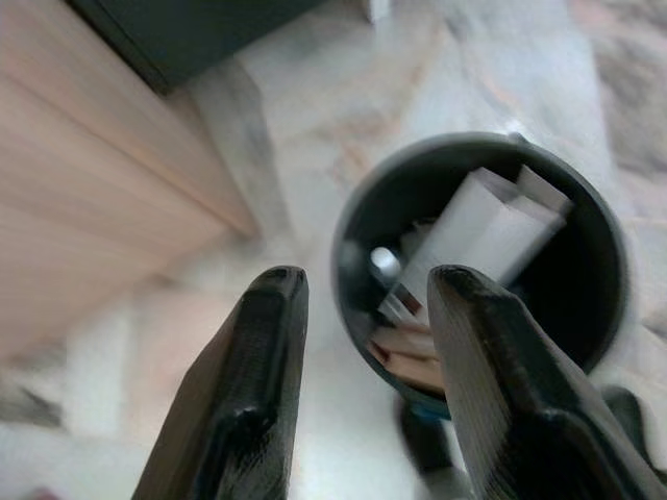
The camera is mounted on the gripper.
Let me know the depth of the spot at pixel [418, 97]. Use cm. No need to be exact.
Roughly 76 centimetres.
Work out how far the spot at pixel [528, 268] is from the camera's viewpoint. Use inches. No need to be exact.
Its depth is about 21 inches.
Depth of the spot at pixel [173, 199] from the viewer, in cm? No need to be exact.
Around 48 centimetres.
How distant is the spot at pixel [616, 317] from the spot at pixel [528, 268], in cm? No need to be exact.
It's about 15 centimetres.
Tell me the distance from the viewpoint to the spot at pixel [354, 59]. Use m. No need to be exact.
It's roughly 0.80 metres from the lens.
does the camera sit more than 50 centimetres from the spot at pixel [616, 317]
no
